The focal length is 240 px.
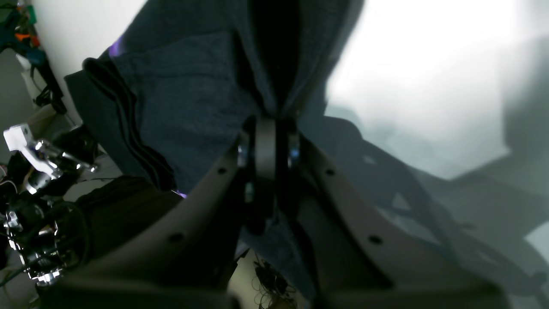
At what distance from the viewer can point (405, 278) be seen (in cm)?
4.8

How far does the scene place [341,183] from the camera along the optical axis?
7.7 centimetres

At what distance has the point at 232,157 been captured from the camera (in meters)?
0.092

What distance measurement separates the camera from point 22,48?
0.658 m

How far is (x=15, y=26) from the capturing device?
2.100 ft

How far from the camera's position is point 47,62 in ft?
2.380

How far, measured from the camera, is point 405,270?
0.163ft

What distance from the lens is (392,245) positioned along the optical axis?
5.5cm
